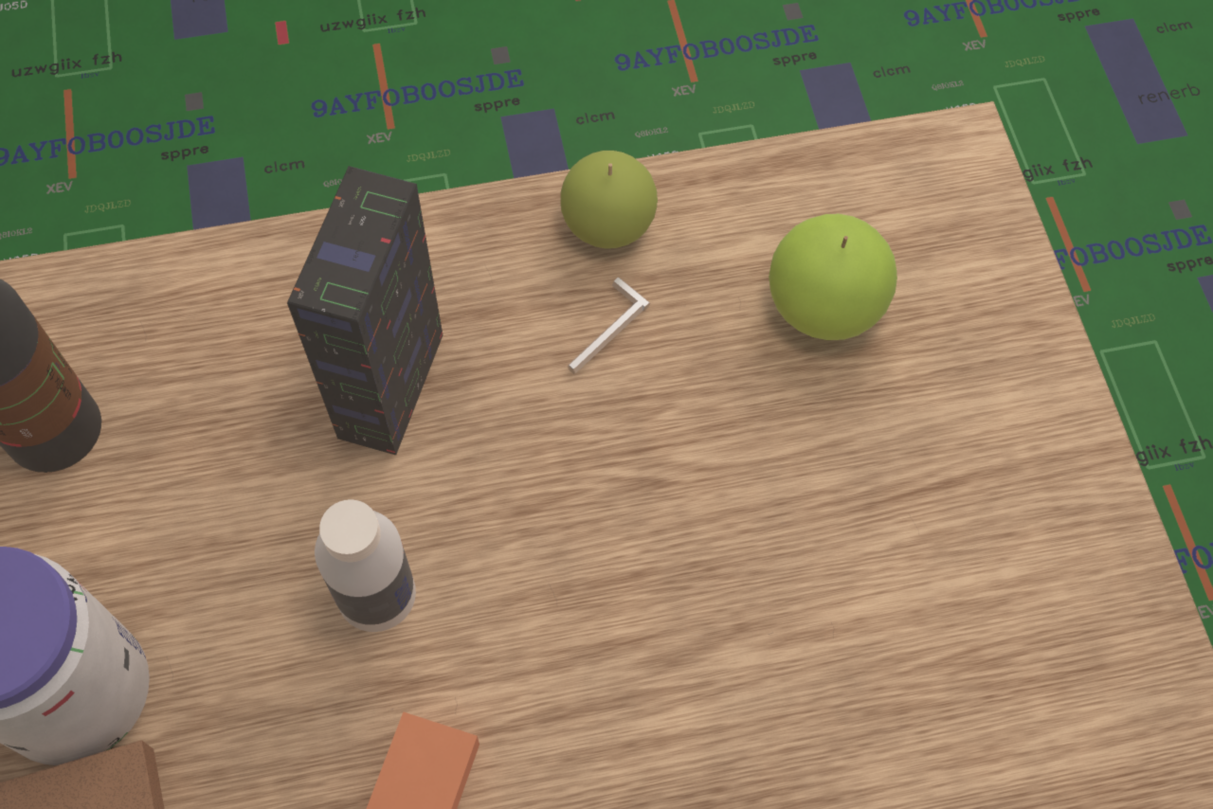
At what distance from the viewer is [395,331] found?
2.578 feet

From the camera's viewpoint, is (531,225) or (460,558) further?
(531,225)

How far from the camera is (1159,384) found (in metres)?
1.614

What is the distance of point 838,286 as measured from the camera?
2.783 feet

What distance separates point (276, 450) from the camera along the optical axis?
0.867 metres

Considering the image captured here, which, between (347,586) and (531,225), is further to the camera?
(531,225)

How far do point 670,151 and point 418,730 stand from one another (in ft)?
3.609

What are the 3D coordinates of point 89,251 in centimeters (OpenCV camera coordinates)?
(-34.3, -10.1, 92.4)

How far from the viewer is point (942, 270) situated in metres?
0.934

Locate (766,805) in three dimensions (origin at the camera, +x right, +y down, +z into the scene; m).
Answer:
(0.090, 0.225, 0.782)

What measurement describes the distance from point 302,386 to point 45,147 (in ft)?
3.331

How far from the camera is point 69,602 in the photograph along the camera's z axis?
26.93 inches

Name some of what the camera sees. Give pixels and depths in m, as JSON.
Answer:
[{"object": "bottle", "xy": [365, 566], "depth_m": 0.737}, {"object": "box", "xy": [369, 309], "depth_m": 0.723}]

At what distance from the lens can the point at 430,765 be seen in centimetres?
76.4

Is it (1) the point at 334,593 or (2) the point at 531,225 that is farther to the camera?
(2) the point at 531,225

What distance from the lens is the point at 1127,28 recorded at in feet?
6.026

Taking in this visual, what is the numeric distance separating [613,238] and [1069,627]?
369 millimetres

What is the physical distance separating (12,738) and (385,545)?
210 millimetres
